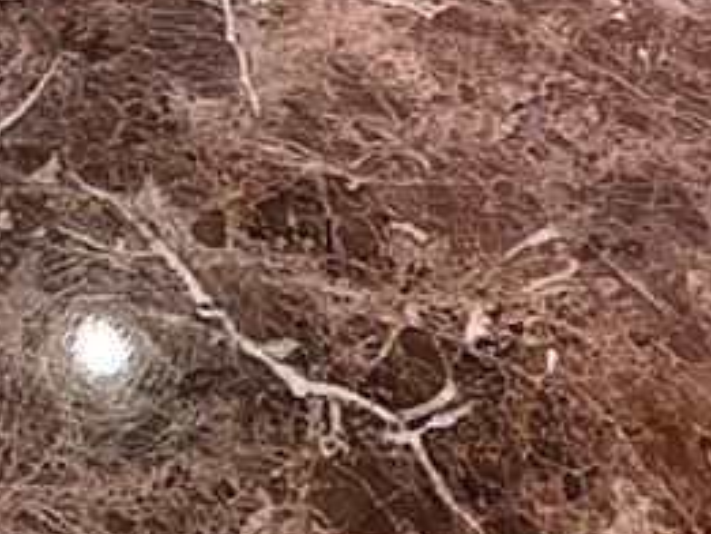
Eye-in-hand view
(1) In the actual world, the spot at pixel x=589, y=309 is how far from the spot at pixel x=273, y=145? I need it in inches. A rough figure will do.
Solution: Roughly 6 inches.
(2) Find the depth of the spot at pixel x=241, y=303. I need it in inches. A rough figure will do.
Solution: Roughly 14 inches.
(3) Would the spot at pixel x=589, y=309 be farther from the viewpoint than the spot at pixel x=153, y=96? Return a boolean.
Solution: False
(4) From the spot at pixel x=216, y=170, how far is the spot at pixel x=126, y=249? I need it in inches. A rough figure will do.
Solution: Roughly 2 inches.
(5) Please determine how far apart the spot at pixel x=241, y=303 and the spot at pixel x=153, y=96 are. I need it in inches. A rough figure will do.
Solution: Roughly 4 inches.
